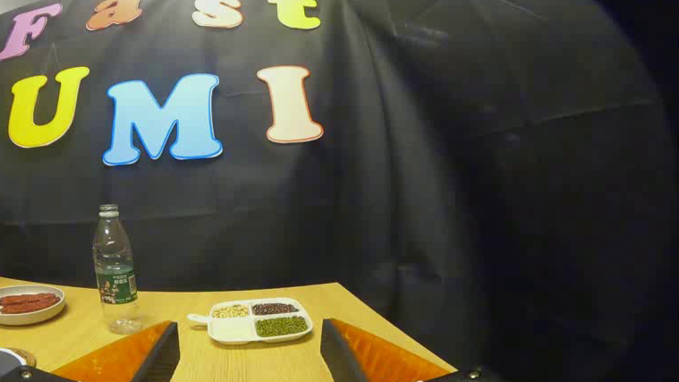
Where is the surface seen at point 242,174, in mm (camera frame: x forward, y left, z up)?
(775, 263, 53)

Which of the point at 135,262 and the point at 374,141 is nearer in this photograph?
the point at 135,262

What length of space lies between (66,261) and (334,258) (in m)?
0.79

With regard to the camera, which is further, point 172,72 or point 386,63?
point 386,63

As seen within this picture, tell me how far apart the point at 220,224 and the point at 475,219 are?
712 millimetres

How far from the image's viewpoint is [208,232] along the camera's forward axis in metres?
0.72

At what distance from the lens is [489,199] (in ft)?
2.42

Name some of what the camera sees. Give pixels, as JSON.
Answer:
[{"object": "clear plastic bottle", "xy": [115, 270]}, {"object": "brown round coaster", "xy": [25, 355]}]

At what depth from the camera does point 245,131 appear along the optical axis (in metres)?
0.80

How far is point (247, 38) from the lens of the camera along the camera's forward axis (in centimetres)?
84.3

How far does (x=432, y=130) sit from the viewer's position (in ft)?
2.74

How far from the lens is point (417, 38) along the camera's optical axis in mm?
854

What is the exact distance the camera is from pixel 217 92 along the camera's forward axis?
77.7 cm

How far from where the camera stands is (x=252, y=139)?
800 mm

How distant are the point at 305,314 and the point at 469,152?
653mm

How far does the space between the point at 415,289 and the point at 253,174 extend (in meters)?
0.60

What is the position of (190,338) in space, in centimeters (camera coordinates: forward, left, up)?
(31.1, 18.9, -23.2)

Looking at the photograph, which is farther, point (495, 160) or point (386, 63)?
point (386, 63)
